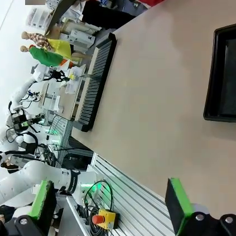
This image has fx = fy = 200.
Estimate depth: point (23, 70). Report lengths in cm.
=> 465.4 cm.
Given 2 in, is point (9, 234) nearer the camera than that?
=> no
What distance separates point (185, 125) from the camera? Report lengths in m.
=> Approximately 0.418 m.
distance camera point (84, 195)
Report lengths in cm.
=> Looks like 98.6 cm.
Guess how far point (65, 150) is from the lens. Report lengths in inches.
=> Its depth is about 79.4 in.
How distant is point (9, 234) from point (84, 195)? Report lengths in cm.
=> They're about 96.9 cm apart.
